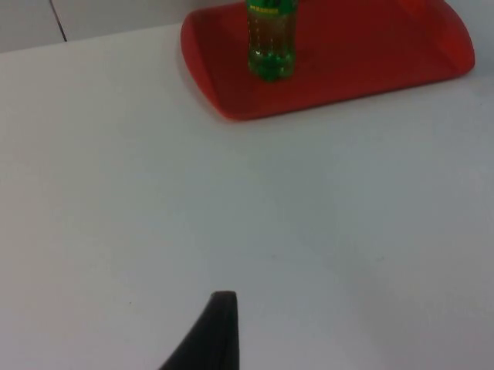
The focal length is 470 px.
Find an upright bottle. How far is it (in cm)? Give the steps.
Location: (270, 42)
Endpoints: (248, 40), (295, 40)
Apparent span = 295 − 248 = 47 px
Actual span ≈ 5.8 cm
Distance from the camera = focal length × actual span ÷ apparent span = 470 × 5.8 ÷ 47 = 58.0 cm
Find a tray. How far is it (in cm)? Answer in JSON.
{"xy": [363, 65], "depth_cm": 64.1}
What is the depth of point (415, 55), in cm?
65.2
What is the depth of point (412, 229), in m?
0.475
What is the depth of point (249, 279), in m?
0.444
